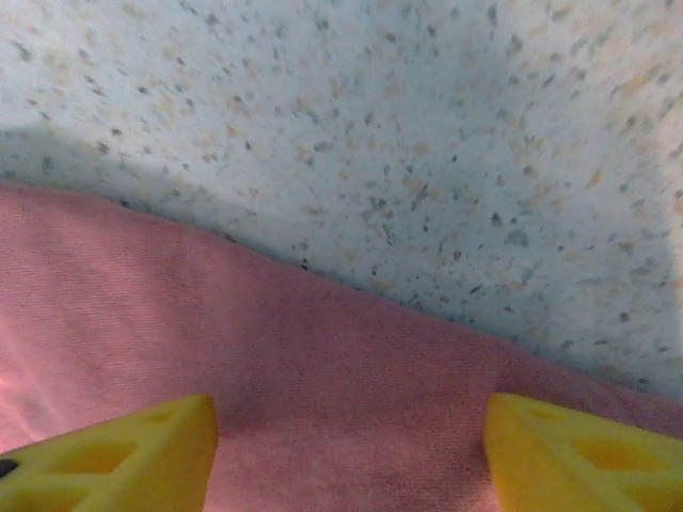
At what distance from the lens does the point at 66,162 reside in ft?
0.405

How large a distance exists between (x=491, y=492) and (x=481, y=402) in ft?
0.066

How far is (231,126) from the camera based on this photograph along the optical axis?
11.3 centimetres

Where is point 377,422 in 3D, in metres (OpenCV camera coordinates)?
(0.008, 0.038, 0.096)

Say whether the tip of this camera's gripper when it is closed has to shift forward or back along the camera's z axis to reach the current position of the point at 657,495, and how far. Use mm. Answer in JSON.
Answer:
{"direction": "back", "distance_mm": 35}

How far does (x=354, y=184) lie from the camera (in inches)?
4.28

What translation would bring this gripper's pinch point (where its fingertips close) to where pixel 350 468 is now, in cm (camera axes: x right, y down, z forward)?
(0.0, 1.4, 0.5)

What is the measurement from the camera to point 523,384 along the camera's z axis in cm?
9.2

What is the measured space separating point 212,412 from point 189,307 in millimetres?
27

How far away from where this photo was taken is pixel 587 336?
0.339 feet

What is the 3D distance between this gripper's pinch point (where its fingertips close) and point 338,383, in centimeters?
0.8

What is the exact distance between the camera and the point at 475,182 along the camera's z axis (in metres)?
0.103

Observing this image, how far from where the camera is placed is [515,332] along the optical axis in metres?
0.106

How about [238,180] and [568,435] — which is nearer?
[568,435]

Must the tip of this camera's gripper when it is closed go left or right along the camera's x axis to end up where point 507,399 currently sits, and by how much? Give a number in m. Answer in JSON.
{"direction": "right", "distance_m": 0.032}

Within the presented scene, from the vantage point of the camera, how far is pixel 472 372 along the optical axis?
0.094 meters

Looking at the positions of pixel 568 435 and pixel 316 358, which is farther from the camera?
pixel 316 358

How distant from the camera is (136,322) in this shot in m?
0.109

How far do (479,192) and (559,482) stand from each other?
0.213ft

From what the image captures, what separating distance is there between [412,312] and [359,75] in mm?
61

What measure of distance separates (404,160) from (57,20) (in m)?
0.107

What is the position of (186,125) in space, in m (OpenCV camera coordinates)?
(-0.043, -0.037, 0.115)

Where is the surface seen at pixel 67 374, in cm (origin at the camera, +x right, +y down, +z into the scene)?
(-7.5, 3.1, 11.3)

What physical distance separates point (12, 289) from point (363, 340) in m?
0.096

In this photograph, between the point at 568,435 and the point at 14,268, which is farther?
the point at 14,268
